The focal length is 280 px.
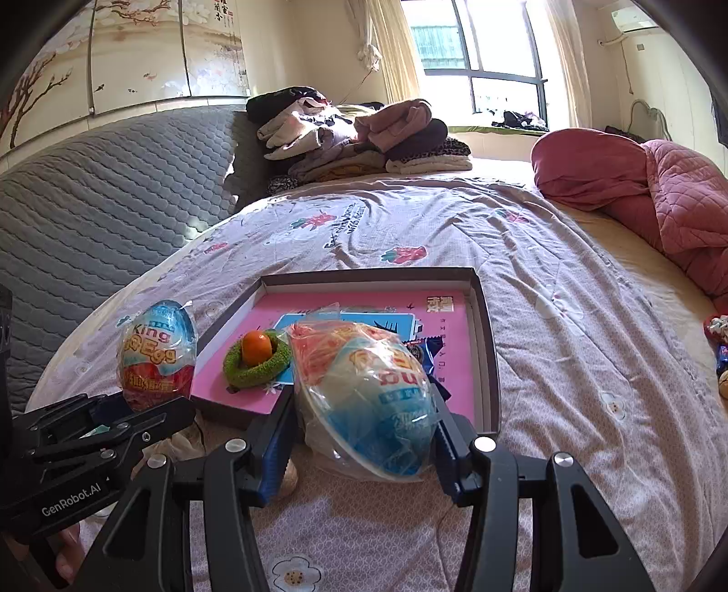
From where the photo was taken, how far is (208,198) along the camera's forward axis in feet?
3.01

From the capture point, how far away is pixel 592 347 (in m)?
0.21

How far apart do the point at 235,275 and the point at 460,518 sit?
1.627ft

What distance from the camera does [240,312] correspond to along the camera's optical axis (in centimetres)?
35.3

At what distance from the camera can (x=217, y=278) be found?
0.48 meters

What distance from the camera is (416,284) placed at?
341 mm

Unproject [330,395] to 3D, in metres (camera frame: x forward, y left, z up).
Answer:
(0.084, 0.010, -0.024)

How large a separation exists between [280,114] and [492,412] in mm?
1518

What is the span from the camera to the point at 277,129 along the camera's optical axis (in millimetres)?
1112

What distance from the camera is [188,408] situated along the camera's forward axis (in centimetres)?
12.9

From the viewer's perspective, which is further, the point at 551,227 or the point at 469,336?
the point at 551,227

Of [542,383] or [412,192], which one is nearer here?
[542,383]

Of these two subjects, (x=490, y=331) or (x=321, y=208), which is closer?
(x=490, y=331)

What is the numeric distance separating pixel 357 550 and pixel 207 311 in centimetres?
37.6

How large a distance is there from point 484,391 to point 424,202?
53.9 centimetres

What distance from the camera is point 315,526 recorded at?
0.14 m

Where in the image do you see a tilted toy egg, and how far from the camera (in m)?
[364, 396], 0.082 m

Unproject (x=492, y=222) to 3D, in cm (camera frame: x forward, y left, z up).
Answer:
(47.9, -25.6, 18.8)
